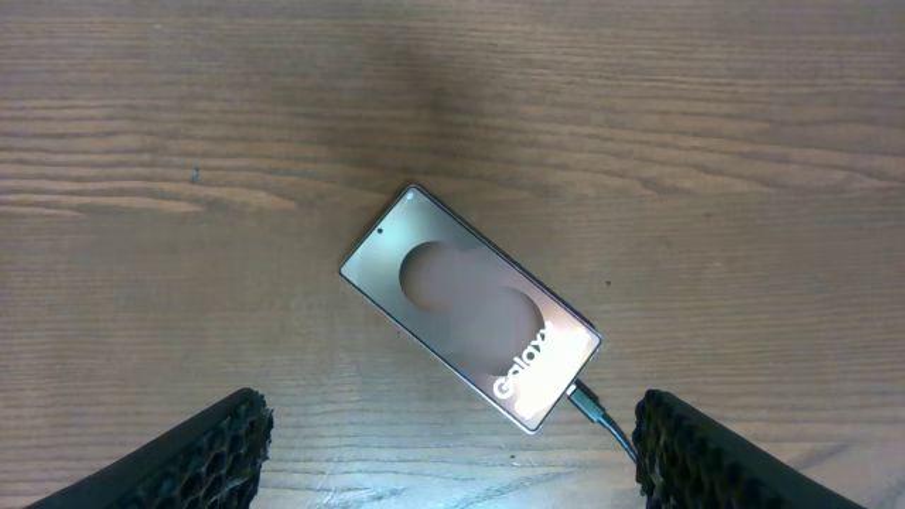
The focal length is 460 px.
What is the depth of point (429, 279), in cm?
29.4
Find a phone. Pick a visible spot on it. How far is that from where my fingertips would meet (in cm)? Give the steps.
Where the fingertips would meet: at (451, 417), depth ≈ 9.5 cm
Phone: at (441, 280), depth ≈ 29.4 cm
Forward = object depth - fingertip depth = 29.4 - 9.5 = 19.9 cm
Right of the fingertips ≈ -0.8 cm
Down from the fingertips ≈ -1.7 cm
Straight-line distance = sqrt(forward^2 + right^2 + down^2) = sqrt(19.9^2 + (-0.8)^2 + (-1.7)^2) = 20.0 cm
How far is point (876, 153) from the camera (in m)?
0.35
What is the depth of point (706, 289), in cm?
31.8
